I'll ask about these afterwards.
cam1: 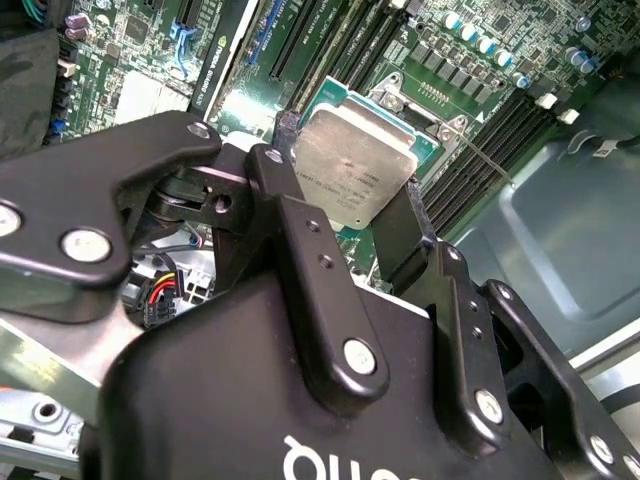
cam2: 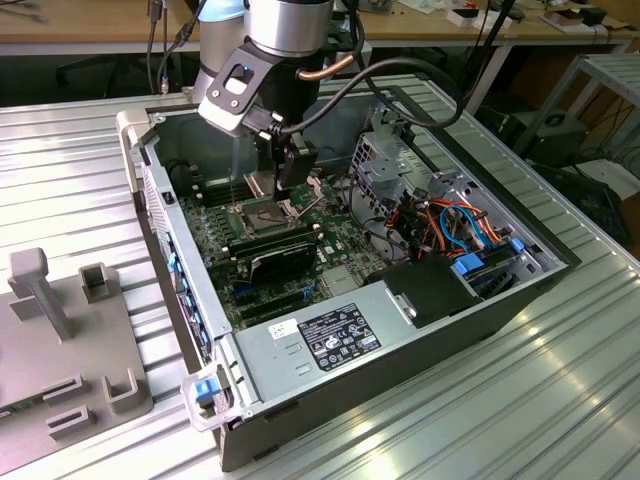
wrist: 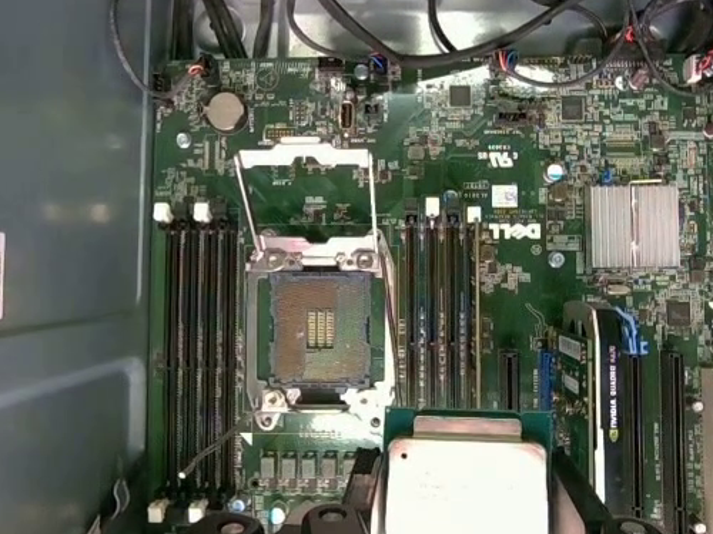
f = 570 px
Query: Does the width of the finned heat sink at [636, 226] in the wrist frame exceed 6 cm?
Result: No.
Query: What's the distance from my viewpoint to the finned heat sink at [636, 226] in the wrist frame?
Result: 28.0 cm.
